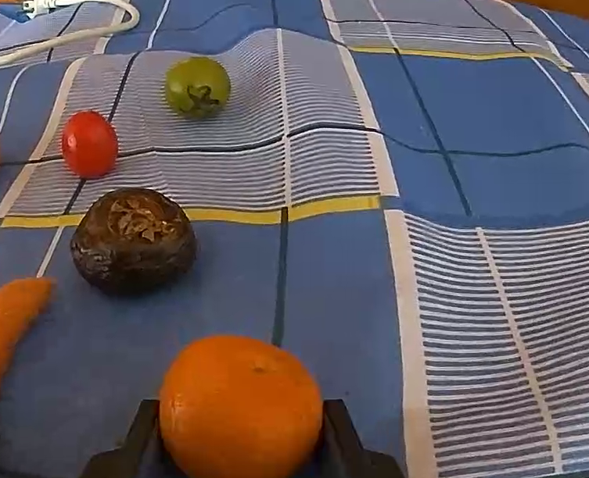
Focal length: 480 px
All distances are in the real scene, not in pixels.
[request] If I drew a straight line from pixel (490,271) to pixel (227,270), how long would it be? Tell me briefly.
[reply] roughly 0.094 m
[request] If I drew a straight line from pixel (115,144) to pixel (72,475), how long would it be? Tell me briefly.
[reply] roughly 0.141 m
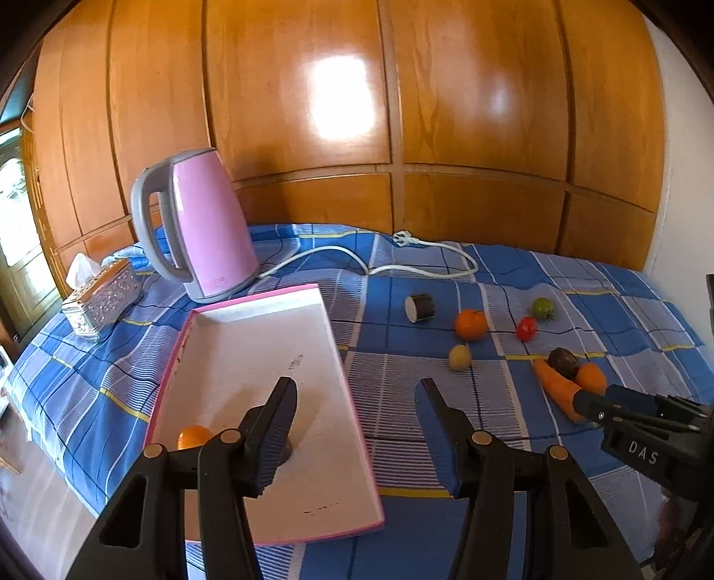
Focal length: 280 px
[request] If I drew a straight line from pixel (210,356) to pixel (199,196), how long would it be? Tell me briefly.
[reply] roughly 0.222 m
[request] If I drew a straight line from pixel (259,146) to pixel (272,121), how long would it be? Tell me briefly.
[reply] roughly 0.059 m
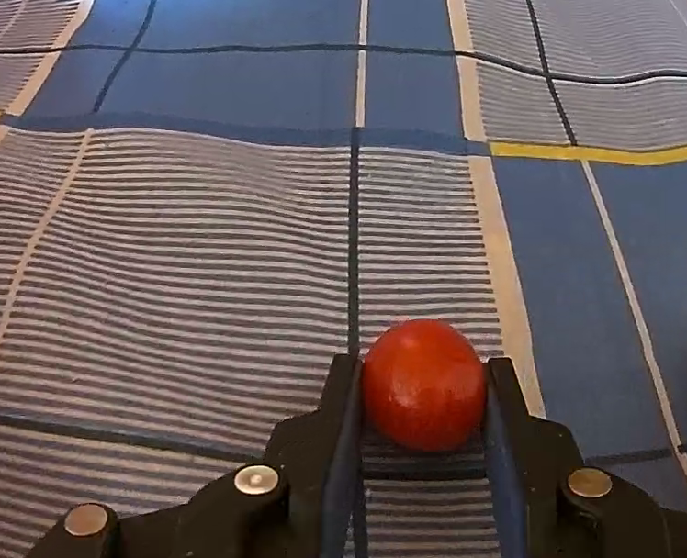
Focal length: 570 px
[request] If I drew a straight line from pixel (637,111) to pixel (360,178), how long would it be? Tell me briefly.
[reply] roughly 0.119 m
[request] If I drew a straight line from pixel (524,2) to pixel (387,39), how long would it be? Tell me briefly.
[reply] roughly 0.075 m
